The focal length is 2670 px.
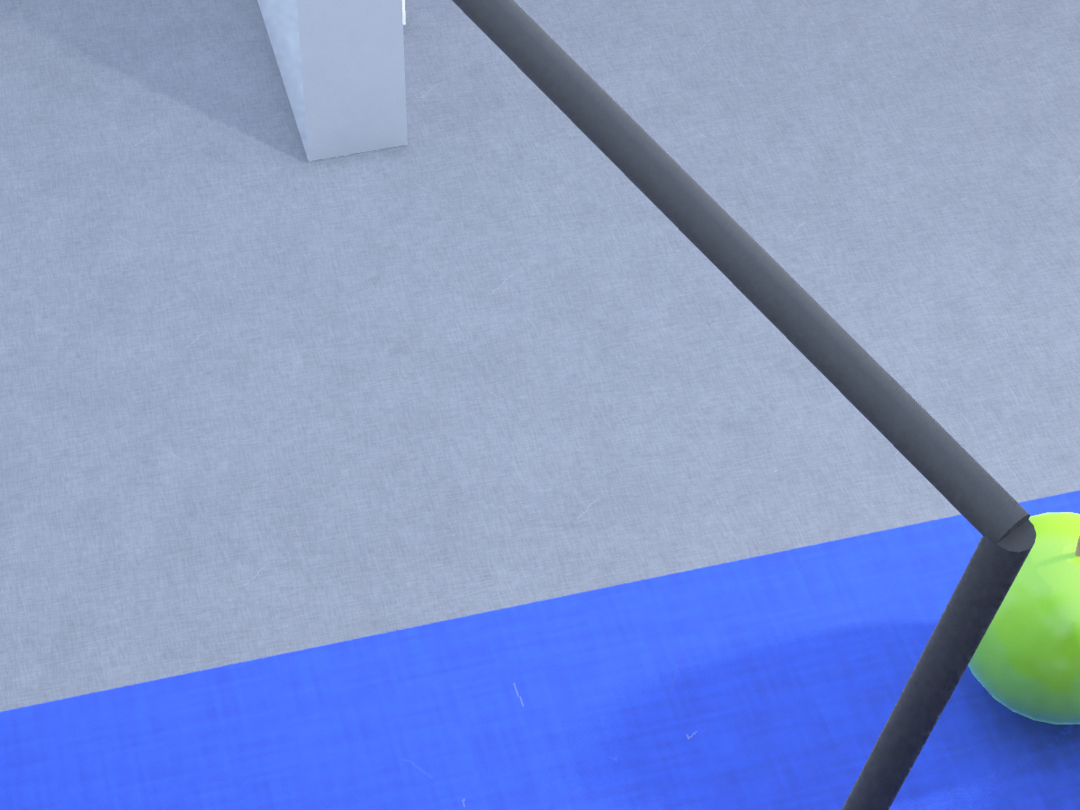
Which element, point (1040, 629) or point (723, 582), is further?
point (723, 582)

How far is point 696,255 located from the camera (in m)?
2.509

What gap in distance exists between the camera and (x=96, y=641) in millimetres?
2186

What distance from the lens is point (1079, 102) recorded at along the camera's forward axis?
8.748ft

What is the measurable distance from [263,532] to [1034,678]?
1.380 meters

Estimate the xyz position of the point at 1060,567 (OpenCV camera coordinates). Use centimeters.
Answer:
(18.6, 5.8, 95.1)

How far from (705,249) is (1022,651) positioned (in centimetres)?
32.1

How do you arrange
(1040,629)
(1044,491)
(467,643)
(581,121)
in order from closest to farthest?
(581,121) → (1040,629) → (467,643) → (1044,491)

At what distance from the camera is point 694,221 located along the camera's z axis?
2.245ft

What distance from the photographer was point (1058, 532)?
96.3 centimetres

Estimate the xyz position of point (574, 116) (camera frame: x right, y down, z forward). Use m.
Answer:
(0.009, -0.076, 0.700)

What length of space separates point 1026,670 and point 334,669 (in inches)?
10.14

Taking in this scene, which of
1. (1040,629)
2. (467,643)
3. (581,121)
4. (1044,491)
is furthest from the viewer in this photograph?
(1044,491)

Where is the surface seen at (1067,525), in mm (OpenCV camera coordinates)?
(191, 44, 967)

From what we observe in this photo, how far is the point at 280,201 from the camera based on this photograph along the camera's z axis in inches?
100.66

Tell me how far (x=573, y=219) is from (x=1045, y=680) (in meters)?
1.623

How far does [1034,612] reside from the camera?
94.6 cm

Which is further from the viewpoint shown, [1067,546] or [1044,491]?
[1044,491]

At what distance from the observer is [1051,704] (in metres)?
0.956

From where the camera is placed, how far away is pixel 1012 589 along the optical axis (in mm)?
953

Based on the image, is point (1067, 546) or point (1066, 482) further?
point (1066, 482)

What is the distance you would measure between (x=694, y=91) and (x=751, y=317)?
325 millimetres

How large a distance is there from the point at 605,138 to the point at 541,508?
1601mm
